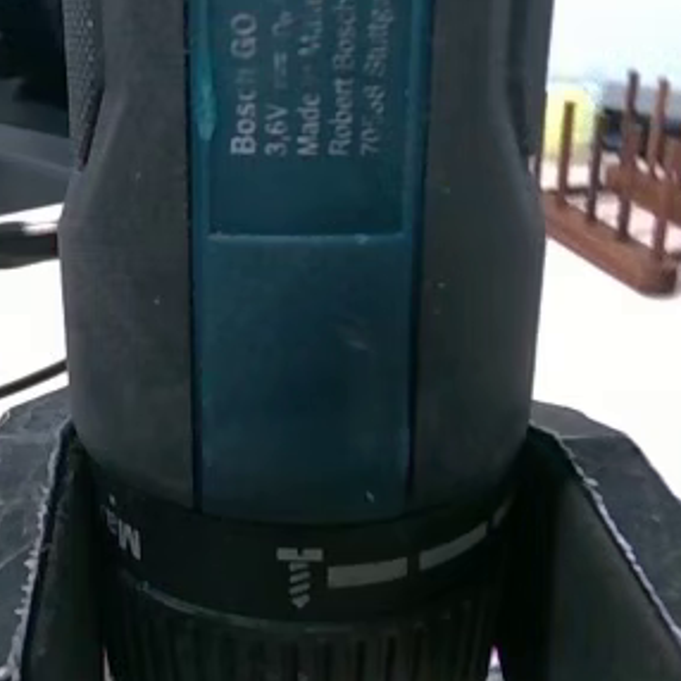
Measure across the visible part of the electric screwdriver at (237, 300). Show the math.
Physical span: about 3.5 cm
Endpoints: (65, 300), (536, 300)
Span in the image = 536 - 65 = 471 px
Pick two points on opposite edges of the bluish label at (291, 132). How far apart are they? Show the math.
Physical span: about 1.5 cm
Endpoints: (194, 132), (422, 132)
Span in the image = 422 - 194 = 228 px
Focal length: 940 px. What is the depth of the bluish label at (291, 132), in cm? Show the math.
Depth = focal length * physical span / span in the image = 940 * 1.5 / 228 = 6.2 cm
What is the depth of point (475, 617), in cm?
7.6
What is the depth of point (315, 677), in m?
0.07
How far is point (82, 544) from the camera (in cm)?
7.2
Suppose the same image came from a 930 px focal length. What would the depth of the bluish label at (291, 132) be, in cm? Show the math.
Depth = focal length * physical span / span in the image = 930 * 1.5 / 228 = 6.1 cm
